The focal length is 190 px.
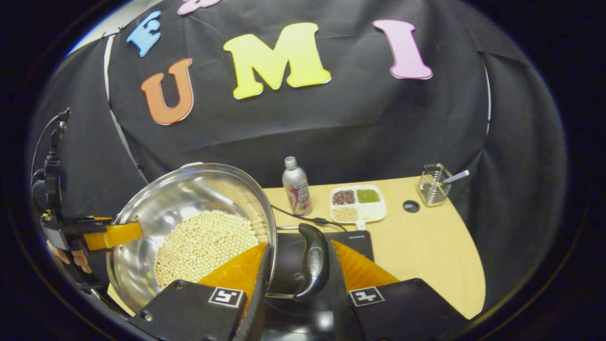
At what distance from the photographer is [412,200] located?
0.479 m

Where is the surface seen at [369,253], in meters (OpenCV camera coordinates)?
(0.138, 0.192, 0.323)

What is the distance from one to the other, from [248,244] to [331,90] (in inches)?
23.20

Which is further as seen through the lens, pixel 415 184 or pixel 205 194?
pixel 415 184

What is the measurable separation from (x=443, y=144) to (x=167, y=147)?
49.87 inches

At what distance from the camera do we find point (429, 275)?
0.831 feet

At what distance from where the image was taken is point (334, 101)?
59.5cm

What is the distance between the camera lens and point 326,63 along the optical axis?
1.719ft

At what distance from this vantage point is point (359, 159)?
2.312ft

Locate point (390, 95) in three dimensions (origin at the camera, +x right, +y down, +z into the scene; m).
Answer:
(0.316, -0.302, 0.546)

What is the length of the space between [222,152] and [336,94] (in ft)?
1.754

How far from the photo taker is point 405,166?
68.8 cm

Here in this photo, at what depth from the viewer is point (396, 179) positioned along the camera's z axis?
59.1cm

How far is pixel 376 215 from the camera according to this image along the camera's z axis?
453 millimetres

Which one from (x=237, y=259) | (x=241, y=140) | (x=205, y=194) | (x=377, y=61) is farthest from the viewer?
(x=241, y=140)

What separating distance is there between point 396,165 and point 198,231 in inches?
28.82

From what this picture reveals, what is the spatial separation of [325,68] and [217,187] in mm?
559

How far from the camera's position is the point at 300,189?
0.476 metres

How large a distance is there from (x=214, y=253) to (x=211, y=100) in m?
0.656

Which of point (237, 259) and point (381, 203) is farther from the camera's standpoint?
point (381, 203)

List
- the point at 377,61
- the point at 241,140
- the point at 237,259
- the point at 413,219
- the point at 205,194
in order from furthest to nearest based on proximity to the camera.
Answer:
1. the point at 241,140
2. the point at 377,61
3. the point at 413,219
4. the point at 205,194
5. the point at 237,259

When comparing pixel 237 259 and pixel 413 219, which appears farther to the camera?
pixel 413 219

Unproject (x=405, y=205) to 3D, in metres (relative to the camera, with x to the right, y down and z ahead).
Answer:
(0.304, 0.116, 0.468)
